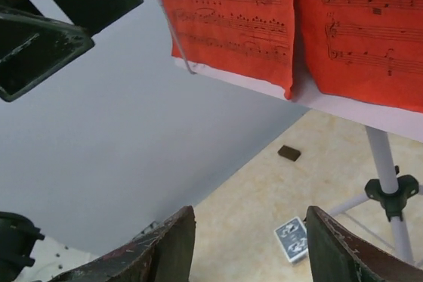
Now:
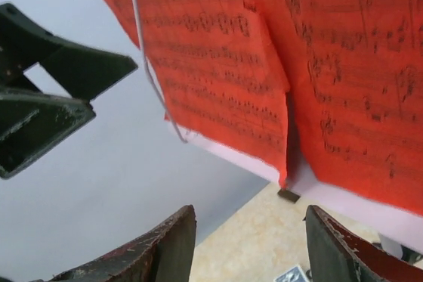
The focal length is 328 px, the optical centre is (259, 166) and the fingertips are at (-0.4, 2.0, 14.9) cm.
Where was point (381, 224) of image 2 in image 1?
[378, 123]
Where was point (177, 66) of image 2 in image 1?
out of view
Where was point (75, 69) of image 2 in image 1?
out of view
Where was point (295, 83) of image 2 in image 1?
out of view
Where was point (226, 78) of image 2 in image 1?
out of view
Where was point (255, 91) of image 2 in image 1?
[263, 2]
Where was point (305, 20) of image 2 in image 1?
out of view
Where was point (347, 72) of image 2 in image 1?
out of view
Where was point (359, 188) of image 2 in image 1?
[359, 93]
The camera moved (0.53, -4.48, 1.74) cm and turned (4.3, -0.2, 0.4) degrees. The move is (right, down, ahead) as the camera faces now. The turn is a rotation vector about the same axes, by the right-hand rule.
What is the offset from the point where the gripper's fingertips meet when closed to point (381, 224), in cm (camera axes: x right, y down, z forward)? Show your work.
In image 1: (378, 123)
Lens distortion: small
With the camera's turn undone = (378, 123) rotated by (-4.3, 0.2, -0.4) degrees = (378, 147)
Parallax in y = 147 - 224 = -77 px
Pixels from centre = 147 - 166 = -19 px
Depth = (focal length · move down - pixels from centre · move ahead) / parallax = (328 · (-4.48) - (-19) · 1.74) / (-77) = (-1469.44 - (-33.06)) / (-77) = -1436.38 / (-77) = 18.7 cm
Right of the camera = (x - centre x) · depth / focal length = (381 - 259) · 18.7 / 328 = 7.0 cm
Down from the camera = (y - centre y) · depth / focal length = (224 - 166) · 18.7 / 328 = 3.3 cm
From the fingertips = (right, down, depth) - fingertips = (7.0, 3.3, 18.7) - (-0.4, 2.0, 14.9) = (7.4, 1.3, 3.8) cm
Between the fingers? no
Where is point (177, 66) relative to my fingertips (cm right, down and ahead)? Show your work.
In image 1: out of view, so can't triangulate
Depth ≈ 26.9 cm
Right of the camera = (x - centre x) · depth / focal length = (177 - 259) · 26.9 / 328 = -6.7 cm
Down from the camera = (y - centre y) · depth / focal length = (66 - 166) · 26.9 / 328 = -8.2 cm
From the fingertips = (right, down, depth) - fingertips = (-6.7, -8.2, 26.9) - (-0.4, 2.0, 14.9) = (-6.3, -10.2, 12.0) cm
Between the fingers? no
